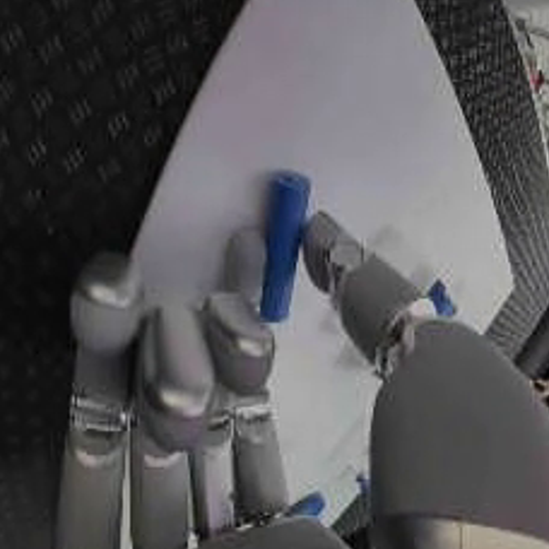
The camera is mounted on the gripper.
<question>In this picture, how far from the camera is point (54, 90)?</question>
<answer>78 mm.</answer>
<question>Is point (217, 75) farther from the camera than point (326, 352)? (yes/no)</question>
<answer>No.</answer>
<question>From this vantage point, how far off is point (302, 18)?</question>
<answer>98 mm.</answer>
